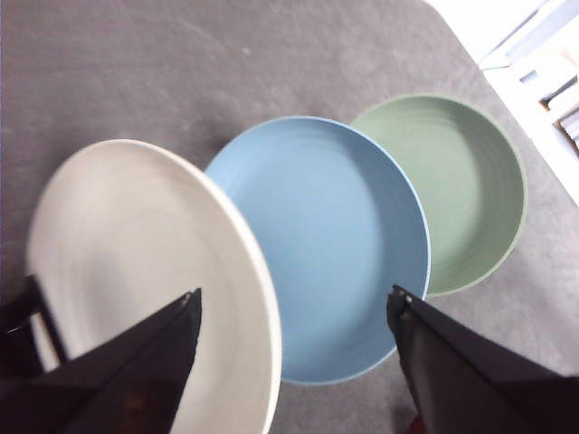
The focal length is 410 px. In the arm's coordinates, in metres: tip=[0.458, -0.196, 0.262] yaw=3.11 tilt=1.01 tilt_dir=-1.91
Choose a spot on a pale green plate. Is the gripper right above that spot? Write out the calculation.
Pale green plate: pixel (452, 182)
Going straight down, the gripper lands at: (151, 422)
Offset right in the picture ≈ 0.229 m
Offset up in the picture ≈ 0.212 m
Picture right, in the arm's axes = (cos(yaw), sin(yaw)) = (cos(3.11), sin(3.11)) = (-1.000, 0.032)
Picture up, in the arm's axes = (-sin(yaw), cos(yaw)) = (-0.032, -1.000)
Move = offset right × picture right + offset up × picture up = 0.229 × (-1.000, 0.032) + 0.212 × (-0.032, -1.000) = (-0.236, -0.205) m
Target = tip + move = (0.458, -0.196) + (-0.236, -0.205) = (0.222, -0.401) m
Distance to move = √((-0.236)² + (-0.205)²) = 0.313 m
Lined up (within 0.02 m)? 0.313 ≥ 0.02, so no
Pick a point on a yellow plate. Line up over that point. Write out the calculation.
Yellow plate: pixel (136, 271)
Going straight down, the gripper lands at: (151, 422)
Offset right in the picture ≈ -0.039 m
Offset up in the picture ≈ 0.074 m
Picture right, in the arm's axes = (cos(yaw), sin(yaw)) = (cos(3.11), sin(3.11)) = (-1.000, 0.032)
Picture up, in the arm's axes = (-sin(yaw), cos(yaw)) = (-0.032, -1.000)
Move = offset right × picture right + offset up × picture up = -0.039 × (-1.000, 0.032) + 0.074 × (-0.032, -1.000) = (0.037, -0.075) m
Target = tip + move = (0.458, -0.196) + (0.037, -0.075) = (0.495, -0.271) m
Distance to move = √(0.037² + (-0.075)²) = 0.084 m
Lined up to begin with (within 0.02 m)? 0.084 ≥ 0.02, so no
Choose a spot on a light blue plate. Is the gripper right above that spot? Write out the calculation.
Light blue plate: pixel (334, 244)
Going straight down, the gripper lands at: (151, 422)
Offset right in the picture ≈ 0.098 m
Offset up in the picture ≈ 0.118 m
Picture right, in the arm's axes = (cos(yaw), sin(yaw)) = (cos(3.11), sin(3.11)) = (-1.000, 0.032)
Picture up, in the arm's axes = (-sin(yaw), cos(yaw)) = (-0.032, -1.000)
Move = offset right × picture right + offset up × picture up = 0.098 × (-1.000, 0.032) + 0.118 × (-0.032, -1.000) = (-0.102, -0.115) m
Target = tip + move = (0.458, -0.196) + (-0.102, -0.115) = (0.356, -0.311) m
Distance to move = √((-0.102)² + (-0.115)²) = 0.154 m
Lined up (within 0.02 m)? 0.154 ≥ 0.02, so no
